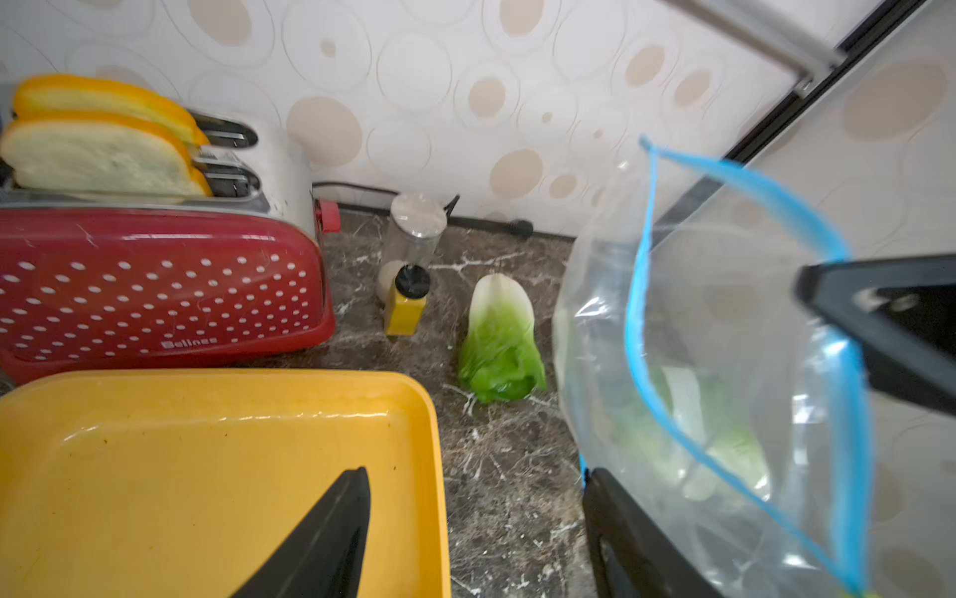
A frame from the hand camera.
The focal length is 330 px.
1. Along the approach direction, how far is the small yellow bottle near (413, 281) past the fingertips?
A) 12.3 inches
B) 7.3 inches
A
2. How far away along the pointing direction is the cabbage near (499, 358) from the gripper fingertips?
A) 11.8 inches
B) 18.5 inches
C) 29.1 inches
A
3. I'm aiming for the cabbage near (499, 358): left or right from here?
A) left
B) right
B
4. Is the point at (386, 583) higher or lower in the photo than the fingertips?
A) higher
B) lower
B
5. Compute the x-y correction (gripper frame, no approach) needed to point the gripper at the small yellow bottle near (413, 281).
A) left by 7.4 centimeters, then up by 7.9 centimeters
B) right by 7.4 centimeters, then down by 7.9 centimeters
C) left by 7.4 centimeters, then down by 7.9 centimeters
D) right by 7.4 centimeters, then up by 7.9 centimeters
C
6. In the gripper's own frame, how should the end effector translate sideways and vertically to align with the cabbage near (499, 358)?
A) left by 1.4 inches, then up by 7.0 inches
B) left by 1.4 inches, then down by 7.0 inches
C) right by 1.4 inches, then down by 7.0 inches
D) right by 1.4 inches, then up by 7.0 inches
C
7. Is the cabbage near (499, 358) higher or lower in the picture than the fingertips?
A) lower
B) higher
B
